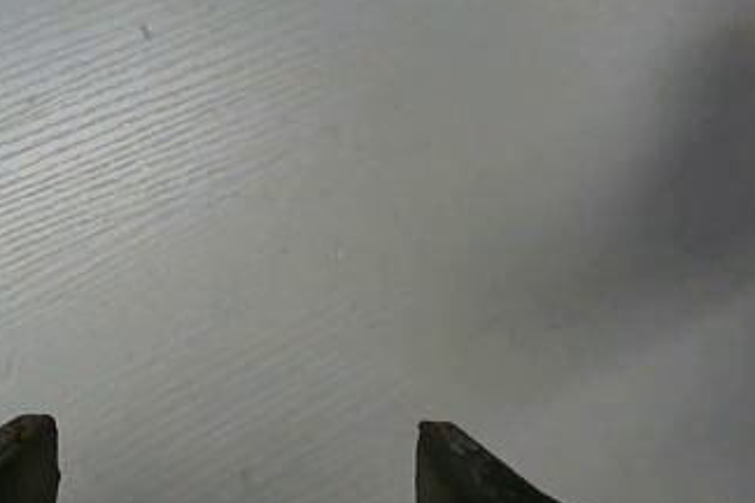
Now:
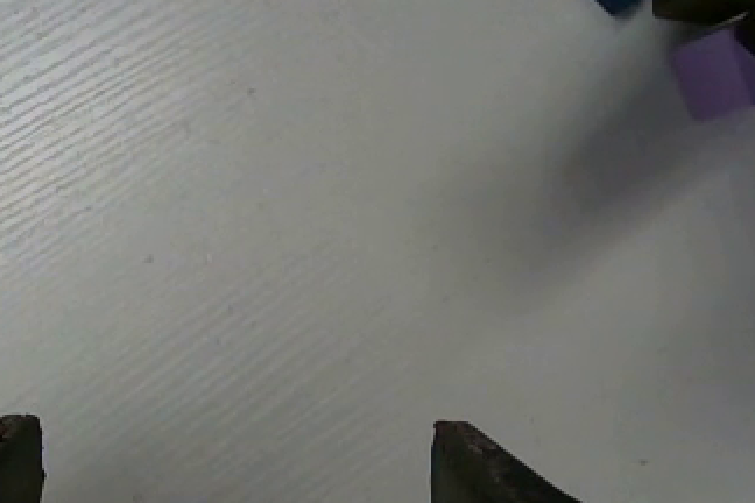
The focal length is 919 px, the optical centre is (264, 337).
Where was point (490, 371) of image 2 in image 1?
[587, 401]
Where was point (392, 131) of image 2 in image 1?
[522, 161]
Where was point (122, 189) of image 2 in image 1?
[269, 181]
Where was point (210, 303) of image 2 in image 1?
[336, 298]
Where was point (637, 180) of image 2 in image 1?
[745, 239]
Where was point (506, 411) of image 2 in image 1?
[599, 441]
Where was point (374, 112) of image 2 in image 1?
[507, 142]
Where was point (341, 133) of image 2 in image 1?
[475, 157]
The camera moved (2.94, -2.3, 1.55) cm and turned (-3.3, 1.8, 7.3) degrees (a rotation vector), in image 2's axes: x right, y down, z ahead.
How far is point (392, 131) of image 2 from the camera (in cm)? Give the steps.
Same point in image 1: (522, 161)
Lens distortion: small
Corrected for the turn = (522, 161) rotated by (3.3, -1.8, -7.3) degrees = (467, 77)
Parallax in x = 467 − 392 = 75 px
Pixels from centre = 467 − 264 = 203 px
Depth = (focal length × move right − pixels from centre × move ahead) / parallax = (919 × 2.94 − 203 × 1.55) / 75 = (2701.86 − 314.65) / 75 = 2387.21 / 75 = 31.8 cm
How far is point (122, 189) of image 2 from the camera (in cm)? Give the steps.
Same point in image 1: (269, 181)
Lens distortion: small
Corrected for the turn = (269, 181) rotated by (3.3, -1.8, -7.3) degrees = (217, 128)
Parallax in x = 217 − 122 = 95 px
Pixels from centre = 217 − 264 = -47 px
Depth = (focal length × move right − pixels from centre × move ahead) / parallax = (919 × 2.94 − (-47) × 1.55) / 95 = (2701.86 − (-72.85)) / 95 = 2774.71 / 95 = 29.2 cm
